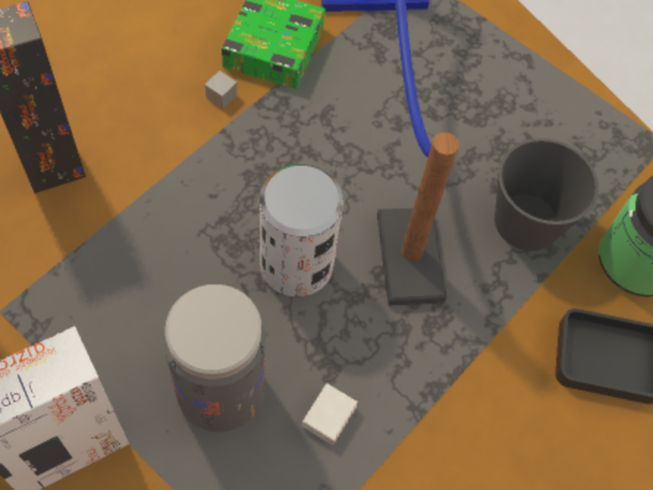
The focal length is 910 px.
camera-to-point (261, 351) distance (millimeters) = 657
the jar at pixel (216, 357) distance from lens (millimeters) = 633
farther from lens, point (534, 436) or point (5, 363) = point (534, 436)
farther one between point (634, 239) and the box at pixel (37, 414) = point (634, 239)
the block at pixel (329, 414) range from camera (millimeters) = 747
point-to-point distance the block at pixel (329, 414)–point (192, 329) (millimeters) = 163
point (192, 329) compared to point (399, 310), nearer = point (192, 329)
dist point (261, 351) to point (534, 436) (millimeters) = 258
